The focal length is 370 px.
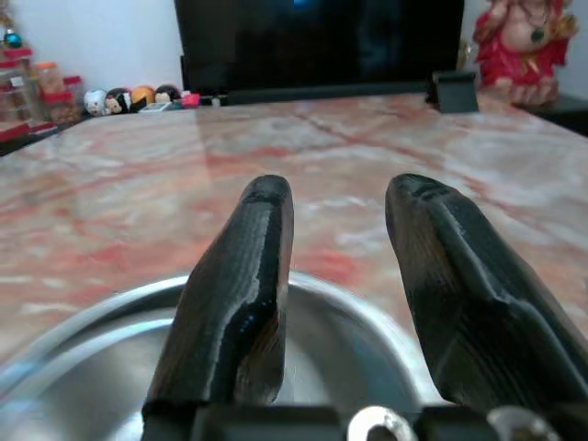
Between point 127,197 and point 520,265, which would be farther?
point 127,197

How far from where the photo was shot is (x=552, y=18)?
4.083ft

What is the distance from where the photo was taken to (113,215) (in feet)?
1.209

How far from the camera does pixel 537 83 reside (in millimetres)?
1309

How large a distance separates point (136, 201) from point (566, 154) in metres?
0.479

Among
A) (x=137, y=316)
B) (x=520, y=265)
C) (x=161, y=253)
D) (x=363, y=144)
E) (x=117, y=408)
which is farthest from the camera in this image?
(x=363, y=144)

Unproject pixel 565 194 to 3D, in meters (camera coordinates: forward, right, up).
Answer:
(0.336, 0.245, 0.021)

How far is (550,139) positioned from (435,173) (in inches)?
7.83

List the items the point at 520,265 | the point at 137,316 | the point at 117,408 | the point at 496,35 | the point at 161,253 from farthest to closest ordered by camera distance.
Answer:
the point at 496,35, the point at 161,253, the point at 137,316, the point at 117,408, the point at 520,265

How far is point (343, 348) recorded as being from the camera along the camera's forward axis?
0.497 feet

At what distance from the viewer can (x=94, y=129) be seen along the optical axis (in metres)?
0.748

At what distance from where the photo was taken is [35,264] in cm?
29.7

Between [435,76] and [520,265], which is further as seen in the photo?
[435,76]

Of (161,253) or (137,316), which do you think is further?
(161,253)

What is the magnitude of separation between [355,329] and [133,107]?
1.399 metres

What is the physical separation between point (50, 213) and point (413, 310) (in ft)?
1.347

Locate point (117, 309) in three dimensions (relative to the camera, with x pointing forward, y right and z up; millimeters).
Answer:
(174, -82, -43)

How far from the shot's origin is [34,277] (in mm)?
279

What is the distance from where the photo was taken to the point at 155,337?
157 millimetres

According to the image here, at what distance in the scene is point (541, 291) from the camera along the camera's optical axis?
0.061 meters

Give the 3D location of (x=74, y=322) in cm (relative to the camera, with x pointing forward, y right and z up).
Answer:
(16.4, -9.7, -4.6)

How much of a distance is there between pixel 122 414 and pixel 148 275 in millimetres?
137

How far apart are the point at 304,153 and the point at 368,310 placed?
1.159 ft
